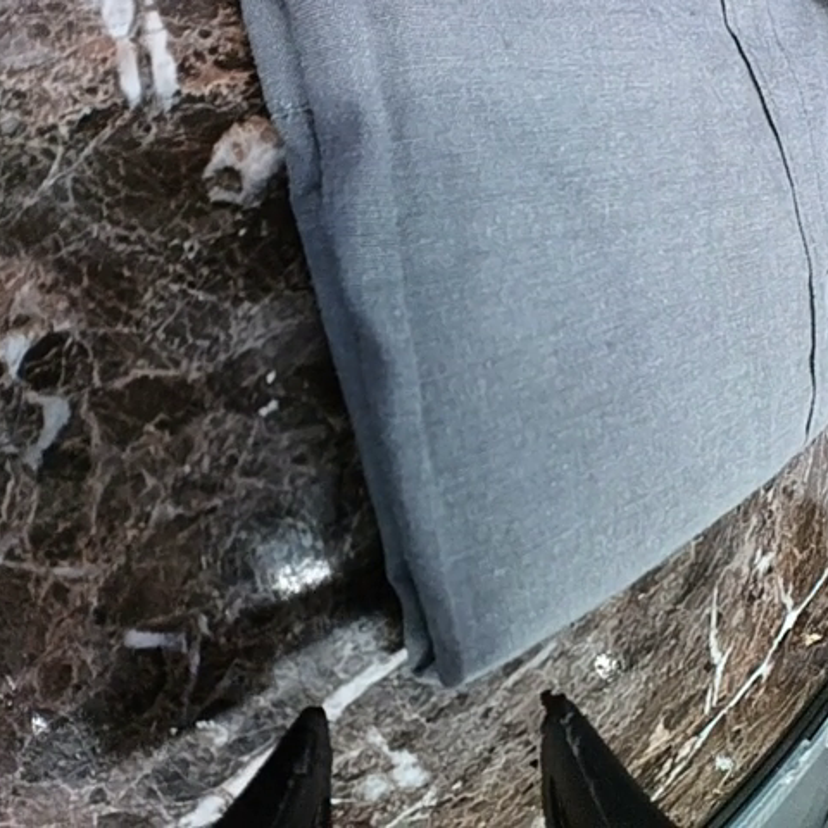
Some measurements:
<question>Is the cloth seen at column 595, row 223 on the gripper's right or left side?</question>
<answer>right</answer>
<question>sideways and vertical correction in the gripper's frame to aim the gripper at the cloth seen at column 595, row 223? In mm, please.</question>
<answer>right: 35 millimetres, up: 76 millimetres</answer>
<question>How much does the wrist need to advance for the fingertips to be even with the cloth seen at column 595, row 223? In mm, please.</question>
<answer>about 69 millimetres</answer>
